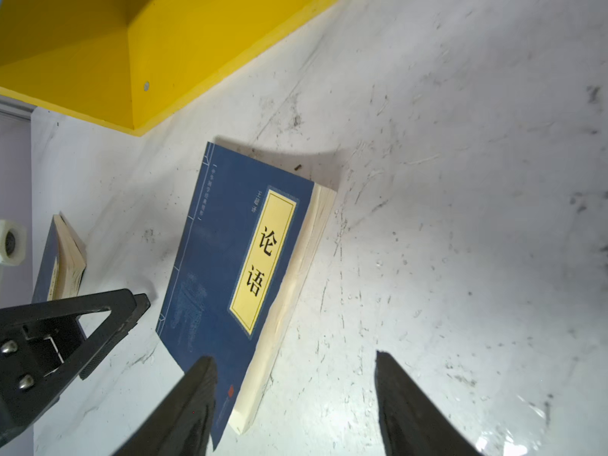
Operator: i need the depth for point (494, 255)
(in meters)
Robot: 0.135 m
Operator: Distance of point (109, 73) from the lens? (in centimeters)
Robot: 26.4 cm
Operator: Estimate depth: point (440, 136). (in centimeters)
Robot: 14.7 cm
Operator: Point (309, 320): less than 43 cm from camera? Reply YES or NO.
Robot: YES
